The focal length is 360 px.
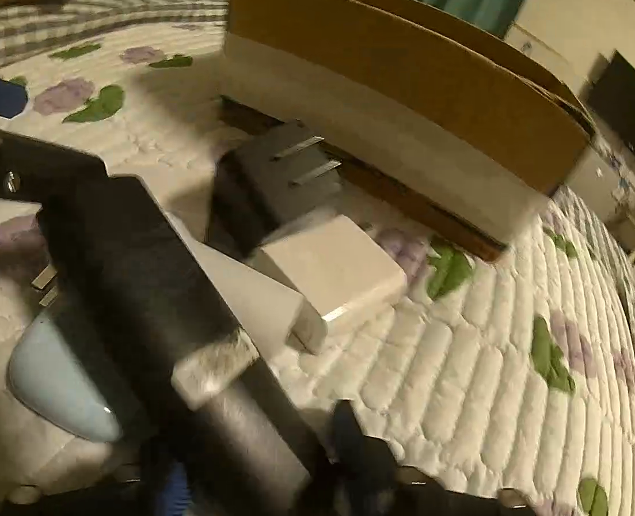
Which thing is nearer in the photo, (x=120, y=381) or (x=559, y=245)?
(x=120, y=381)

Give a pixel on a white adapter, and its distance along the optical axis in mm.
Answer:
(336,268), 149 mm

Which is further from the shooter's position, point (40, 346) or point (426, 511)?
point (40, 346)

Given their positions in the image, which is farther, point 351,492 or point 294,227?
point 294,227

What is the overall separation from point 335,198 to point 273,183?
0.092 ft

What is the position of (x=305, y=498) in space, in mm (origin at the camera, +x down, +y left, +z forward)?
(63, 1, 79)

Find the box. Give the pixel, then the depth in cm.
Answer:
[402, 100], 16.7 cm

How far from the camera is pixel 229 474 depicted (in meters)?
0.074

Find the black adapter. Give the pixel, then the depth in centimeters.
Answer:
[269, 198], 13.2 centimeters

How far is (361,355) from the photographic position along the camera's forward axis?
0.477 feet

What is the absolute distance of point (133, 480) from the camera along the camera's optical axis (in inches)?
2.51

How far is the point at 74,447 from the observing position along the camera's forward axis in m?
0.079

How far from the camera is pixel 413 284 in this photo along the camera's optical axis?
0.180 m

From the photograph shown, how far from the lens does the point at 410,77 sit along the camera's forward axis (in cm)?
15.7

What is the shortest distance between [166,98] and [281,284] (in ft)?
0.591

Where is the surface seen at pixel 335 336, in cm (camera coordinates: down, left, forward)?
(3.2, -0.8, 14.5)

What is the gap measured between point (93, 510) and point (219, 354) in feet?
0.163

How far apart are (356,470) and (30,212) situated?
177 millimetres

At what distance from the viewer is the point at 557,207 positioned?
1.060 ft

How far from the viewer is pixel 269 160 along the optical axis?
0.135 m
